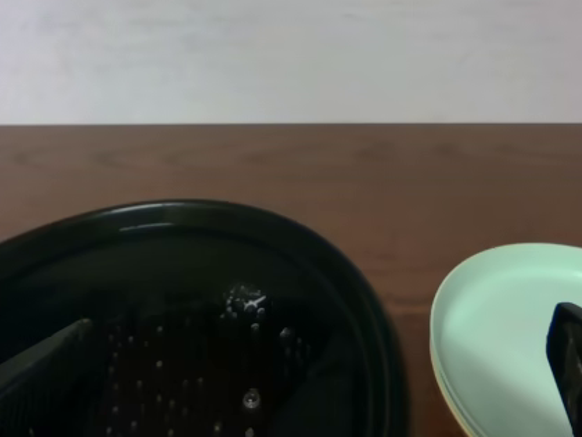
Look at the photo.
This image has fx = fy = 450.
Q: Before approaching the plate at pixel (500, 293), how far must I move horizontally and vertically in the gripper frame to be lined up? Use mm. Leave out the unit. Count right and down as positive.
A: (130, 128)
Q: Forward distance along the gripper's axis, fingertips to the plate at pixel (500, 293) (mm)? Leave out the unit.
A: 184
